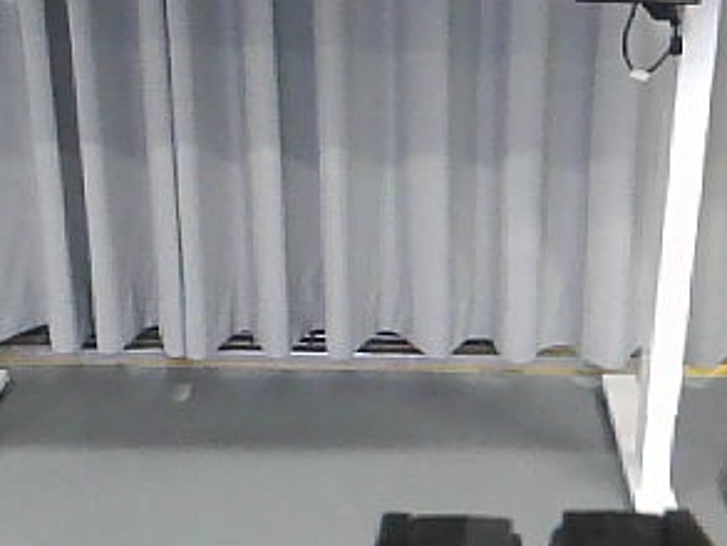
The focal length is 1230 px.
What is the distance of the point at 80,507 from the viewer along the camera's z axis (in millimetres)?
1823

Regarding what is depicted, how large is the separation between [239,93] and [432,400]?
0.60 meters

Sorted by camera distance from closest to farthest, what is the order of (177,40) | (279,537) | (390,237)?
(279,537)
(177,40)
(390,237)

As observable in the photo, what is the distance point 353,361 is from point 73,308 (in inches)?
18.90

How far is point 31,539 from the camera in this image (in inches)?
69.13

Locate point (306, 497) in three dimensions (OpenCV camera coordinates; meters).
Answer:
(-0.082, 0.329, 1.826)

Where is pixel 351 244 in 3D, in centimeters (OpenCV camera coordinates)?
(-2.1, -4.8, 212.1)

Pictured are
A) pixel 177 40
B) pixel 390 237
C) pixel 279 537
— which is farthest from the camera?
pixel 390 237

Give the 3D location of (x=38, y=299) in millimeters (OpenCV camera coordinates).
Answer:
(-558, 46, 2244)

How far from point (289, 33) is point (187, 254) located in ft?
1.35

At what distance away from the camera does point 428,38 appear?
6.437 feet

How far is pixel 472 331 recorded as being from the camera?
2.22m

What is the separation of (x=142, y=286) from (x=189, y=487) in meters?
0.46

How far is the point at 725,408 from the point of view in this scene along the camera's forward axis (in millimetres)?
2071

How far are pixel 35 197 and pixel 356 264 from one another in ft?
1.74

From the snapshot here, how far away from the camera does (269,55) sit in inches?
78.31

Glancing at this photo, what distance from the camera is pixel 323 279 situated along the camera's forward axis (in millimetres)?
2176

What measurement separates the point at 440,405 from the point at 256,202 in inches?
18.02

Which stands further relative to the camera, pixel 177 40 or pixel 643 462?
pixel 177 40

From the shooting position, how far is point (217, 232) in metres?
2.14

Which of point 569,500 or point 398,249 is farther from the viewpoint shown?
point 398,249

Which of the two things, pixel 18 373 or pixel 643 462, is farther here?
pixel 18 373

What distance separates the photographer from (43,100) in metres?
2.04
